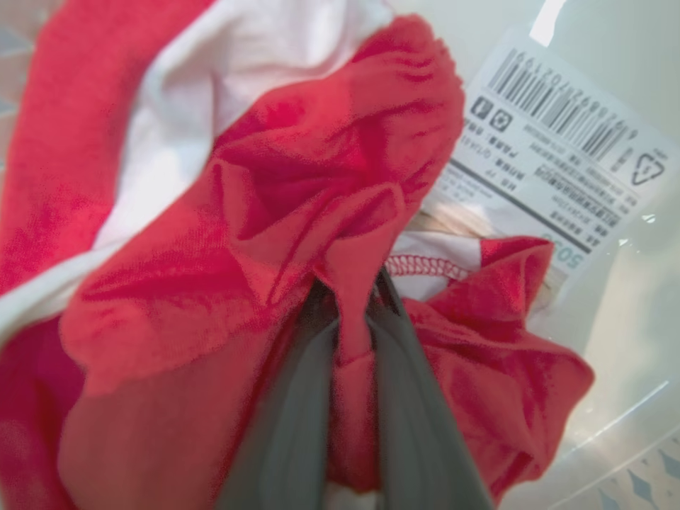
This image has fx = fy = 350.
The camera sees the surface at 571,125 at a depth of ten centimetres.
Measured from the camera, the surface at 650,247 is eleven centimetres away.
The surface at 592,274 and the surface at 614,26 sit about eight centimetres from each other.
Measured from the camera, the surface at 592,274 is twelve centimetres away.
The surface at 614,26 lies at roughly nine centimetres from the camera.
